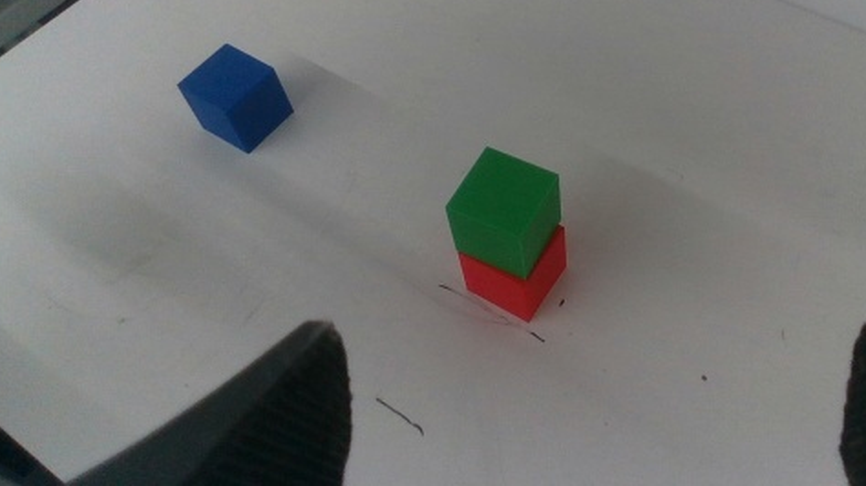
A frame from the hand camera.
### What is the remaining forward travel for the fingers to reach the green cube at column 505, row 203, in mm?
334 millimetres

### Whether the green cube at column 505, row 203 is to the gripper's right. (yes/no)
No

